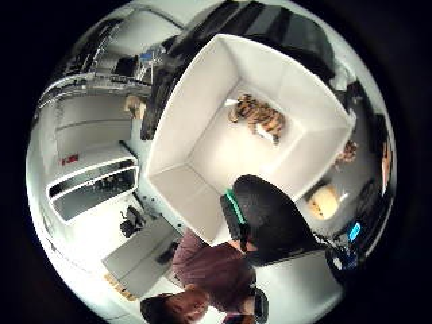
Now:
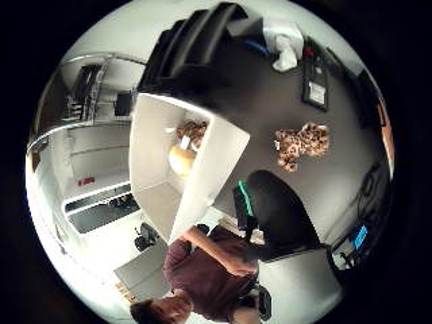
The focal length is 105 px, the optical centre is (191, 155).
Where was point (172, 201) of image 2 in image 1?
[198, 185]
